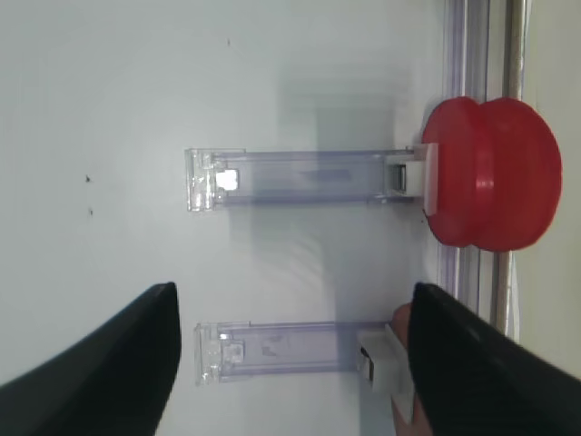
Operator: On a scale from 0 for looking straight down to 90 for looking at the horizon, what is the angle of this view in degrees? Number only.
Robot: 10
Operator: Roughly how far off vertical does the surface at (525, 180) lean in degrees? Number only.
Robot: 55
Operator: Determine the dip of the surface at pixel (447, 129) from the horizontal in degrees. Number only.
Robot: 86
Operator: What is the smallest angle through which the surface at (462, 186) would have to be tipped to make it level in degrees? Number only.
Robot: 85
